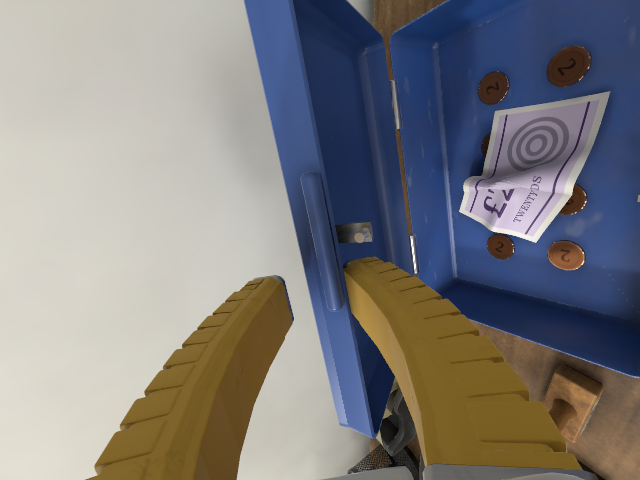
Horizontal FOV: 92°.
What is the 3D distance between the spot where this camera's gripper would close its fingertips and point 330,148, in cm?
10.3

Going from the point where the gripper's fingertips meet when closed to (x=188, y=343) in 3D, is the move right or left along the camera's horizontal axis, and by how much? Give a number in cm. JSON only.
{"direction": "left", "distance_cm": 4.6}

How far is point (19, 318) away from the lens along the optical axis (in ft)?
0.838

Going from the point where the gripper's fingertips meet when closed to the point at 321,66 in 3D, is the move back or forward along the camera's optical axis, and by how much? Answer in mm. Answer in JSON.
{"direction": "forward", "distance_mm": 42}

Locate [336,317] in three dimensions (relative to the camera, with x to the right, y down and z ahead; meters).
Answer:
(0.009, 0.041, 0.164)

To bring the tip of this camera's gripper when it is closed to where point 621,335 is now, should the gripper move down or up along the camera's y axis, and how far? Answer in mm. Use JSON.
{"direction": "down", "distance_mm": 38}

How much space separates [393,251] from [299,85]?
21.5 centimetres

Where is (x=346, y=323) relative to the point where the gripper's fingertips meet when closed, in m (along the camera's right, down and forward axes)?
(0.015, 0.014, -0.004)

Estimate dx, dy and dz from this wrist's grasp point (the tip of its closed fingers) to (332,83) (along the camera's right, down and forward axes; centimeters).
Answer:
(1.0, -14.1, 5.7)

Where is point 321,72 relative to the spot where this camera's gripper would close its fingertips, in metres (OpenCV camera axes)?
(0.002, -0.140, 0.041)

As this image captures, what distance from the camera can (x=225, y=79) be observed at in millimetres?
284

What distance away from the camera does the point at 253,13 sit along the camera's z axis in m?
0.132

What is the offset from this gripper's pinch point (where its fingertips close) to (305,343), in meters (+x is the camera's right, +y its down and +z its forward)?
(-0.020, 0.125, 0.299)

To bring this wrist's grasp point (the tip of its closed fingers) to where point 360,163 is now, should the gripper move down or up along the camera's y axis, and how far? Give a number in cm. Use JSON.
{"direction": "up", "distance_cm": 9.5}

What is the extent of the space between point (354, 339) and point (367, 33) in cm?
22.6

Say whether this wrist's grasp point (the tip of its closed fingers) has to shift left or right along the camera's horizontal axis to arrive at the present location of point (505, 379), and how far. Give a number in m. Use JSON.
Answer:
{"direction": "right", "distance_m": 0.042}

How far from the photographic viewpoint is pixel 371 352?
0.255 m

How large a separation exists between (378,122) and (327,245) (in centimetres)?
18.1

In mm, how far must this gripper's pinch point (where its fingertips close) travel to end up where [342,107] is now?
149

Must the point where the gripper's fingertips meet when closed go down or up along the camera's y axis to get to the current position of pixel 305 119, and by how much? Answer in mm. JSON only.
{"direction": "up", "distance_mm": 81}
